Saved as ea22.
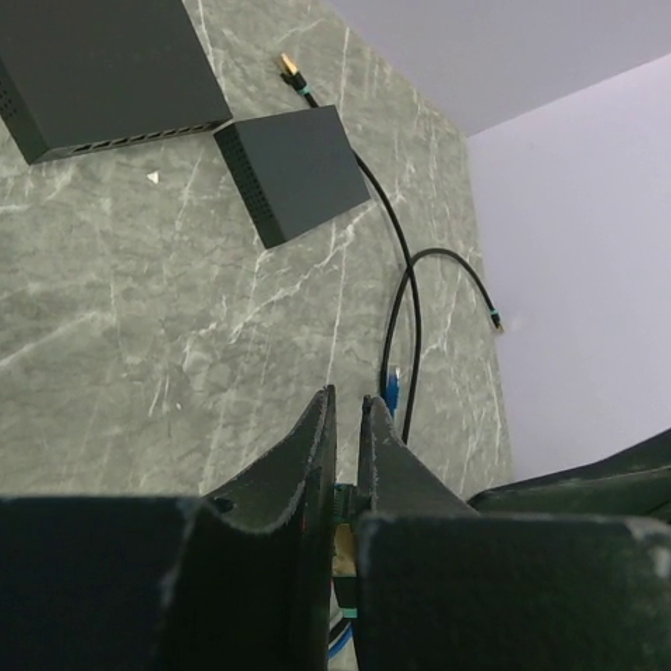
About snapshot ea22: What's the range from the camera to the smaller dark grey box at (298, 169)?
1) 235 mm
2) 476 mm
2) 476 mm
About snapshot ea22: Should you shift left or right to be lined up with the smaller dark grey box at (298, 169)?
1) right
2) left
2) left
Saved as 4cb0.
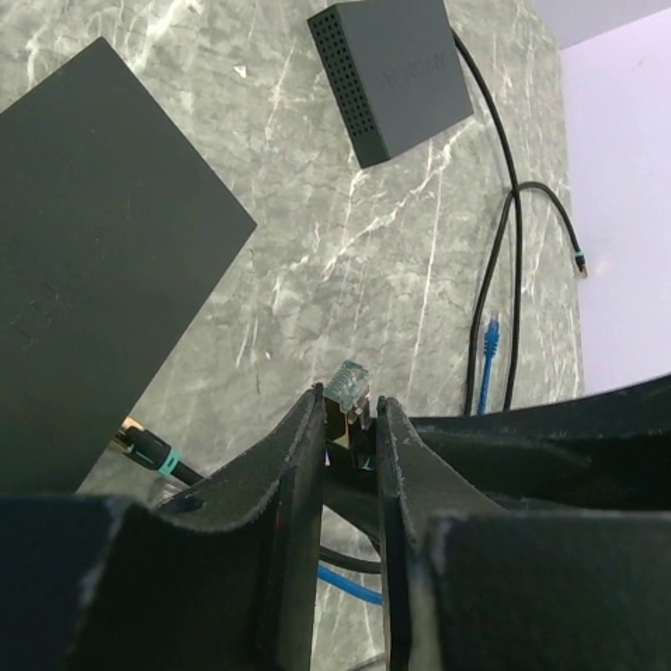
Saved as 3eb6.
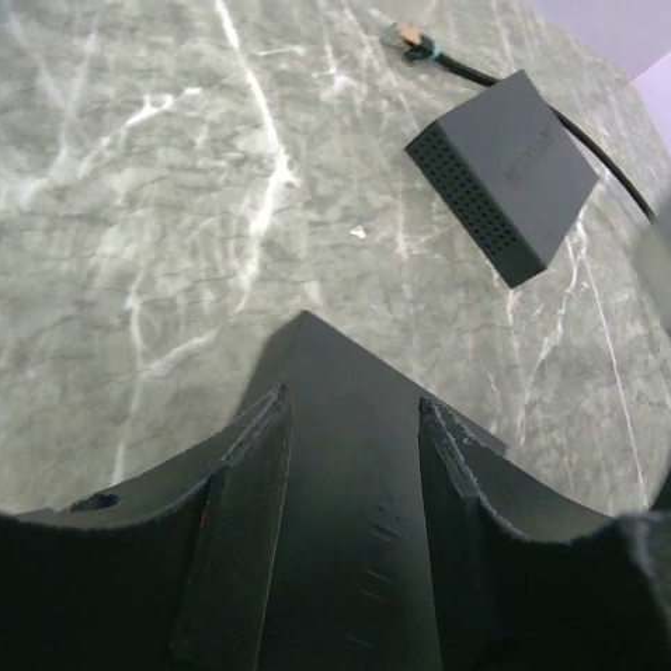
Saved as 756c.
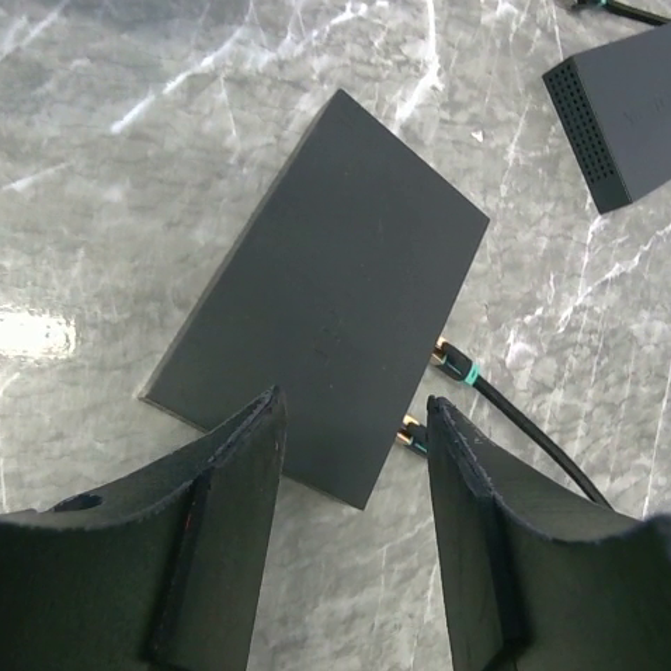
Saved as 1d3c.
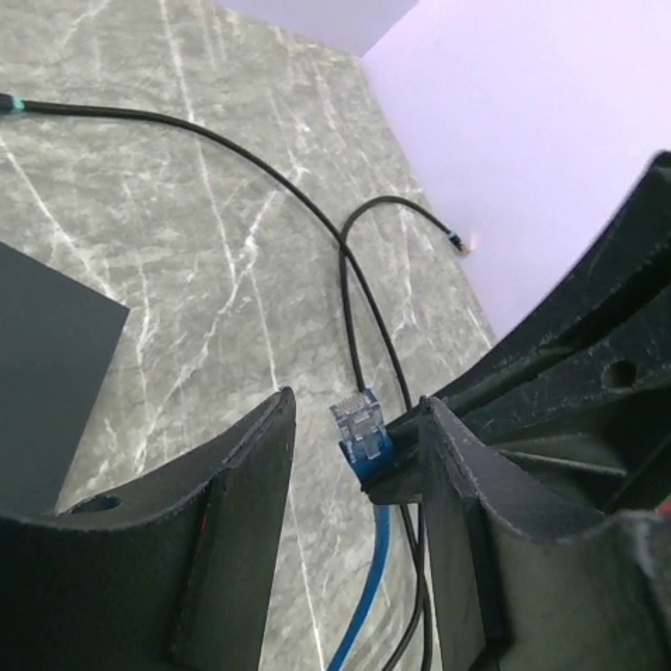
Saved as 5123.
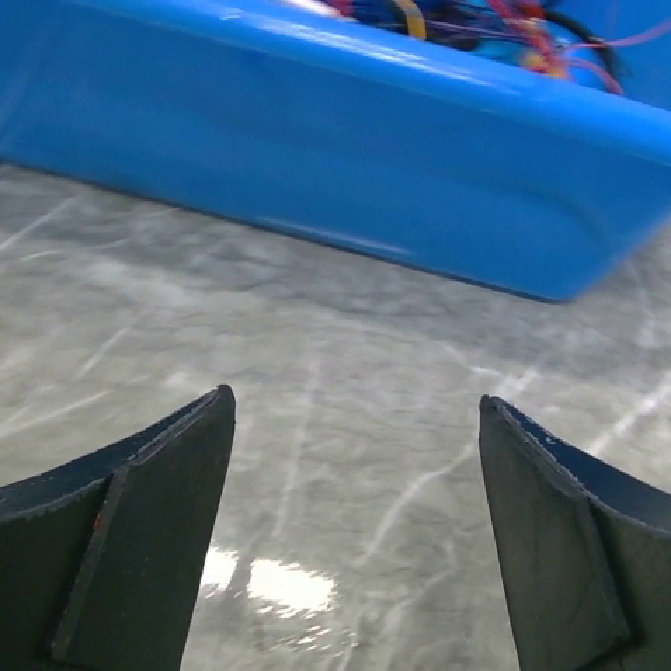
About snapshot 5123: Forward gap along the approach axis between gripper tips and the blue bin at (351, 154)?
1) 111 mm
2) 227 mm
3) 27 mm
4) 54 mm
1) 111 mm
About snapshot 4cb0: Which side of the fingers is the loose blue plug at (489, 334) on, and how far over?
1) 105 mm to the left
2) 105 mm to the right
2) 105 mm to the right
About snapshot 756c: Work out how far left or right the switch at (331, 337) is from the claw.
14 mm to the left
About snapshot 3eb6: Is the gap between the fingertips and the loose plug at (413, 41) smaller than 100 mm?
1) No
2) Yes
1) No
